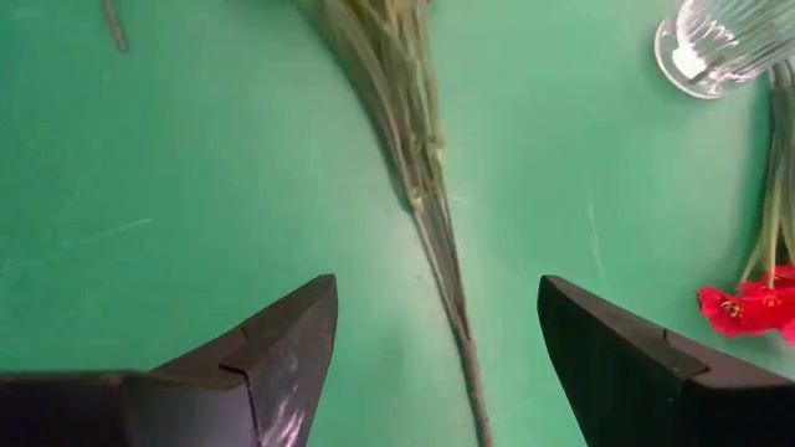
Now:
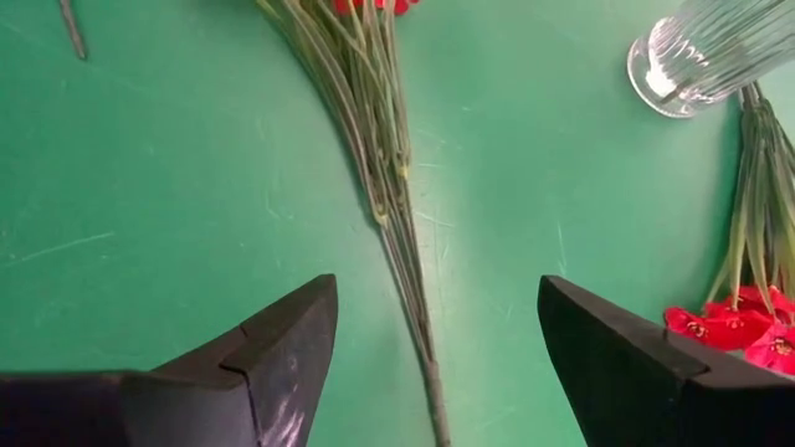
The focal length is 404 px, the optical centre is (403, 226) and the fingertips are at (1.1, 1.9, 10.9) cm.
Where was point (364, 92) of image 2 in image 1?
[397, 76]
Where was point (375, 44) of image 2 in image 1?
[407, 28]
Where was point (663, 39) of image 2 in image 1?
[692, 18]
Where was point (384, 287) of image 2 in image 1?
[419, 270]
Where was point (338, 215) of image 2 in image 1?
[373, 200]
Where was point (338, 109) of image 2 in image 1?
[372, 97]
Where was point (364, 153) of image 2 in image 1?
[398, 136]
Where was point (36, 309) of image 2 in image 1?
[77, 296]
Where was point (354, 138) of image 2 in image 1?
[388, 123]
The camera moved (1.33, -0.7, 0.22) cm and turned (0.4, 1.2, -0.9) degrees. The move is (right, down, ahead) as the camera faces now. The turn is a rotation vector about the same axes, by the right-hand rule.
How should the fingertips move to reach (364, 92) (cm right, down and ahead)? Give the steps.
Match in image 1: (397, 76)
Lens distortion: small
With the camera's turn undone = (397, 76) rotated by (-0.4, -1.2, 0.9) degrees = (391, 79)
Shift in x = 391 − 364 = 27 px
Pixels from centre = 391 − 403 = -12 px
Depth = (focal length × move right − pixels from centre × move ahead) / shift = (404 × 1.33 − (-12) × 0.22) / 27 = (537.32 − (-2.64)) / 27 = 539.96 / 27 = 20.0 cm
Right of the camera = (x − centre x) × depth / focal length = (364 − 403) × 20.0 / 404 = -1.9 cm
Down from the camera = (y − centre y) × depth / focal length = (92 − 226) × 20.0 / 404 = -6.6 cm
Offset = (right, down, depth) − fingertips = (-1.9, -6.6, 20.0) − (1.1, 1.9, 10.9) = (-3.0, -8.5, 9.1) cm
Between the fingers? no
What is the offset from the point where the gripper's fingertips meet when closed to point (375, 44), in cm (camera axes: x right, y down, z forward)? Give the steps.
Match in image 1: (407, 28)
Lens distortion: small
With the camera's turn undone = (407, 28) rotated by (-0.4, -1.2, 0.9) degrees = (402, 32)
Shift in x = 402 − 375 = 27 px
Pixels from centre = 402 − 403 = -1 px
Depth = (focal length × move right − pixels from centre × move ahead) / shift = (404 × 1.33 − (-1) × 0.22) / 27 = (537.32 − (-0.22)) / 27 = 537.54 / 27 = 19.9 cm
Right of the camera = (x − centre x) × depth / focal length = (375 − 403) × 19.9 / 404 = -1.4 cm
Down from the camera = (y − centre y) × depth / focal length = (44 − 226) × 19.9 / 404 = -9.0 cm
Offset = (right, down, depth) − fingertips = (-1.4, -9.0, 19.9) − (1.1, 1.9, 10.9) = (-2.5, -10.9, 9.0) cm
Between the fingers? no
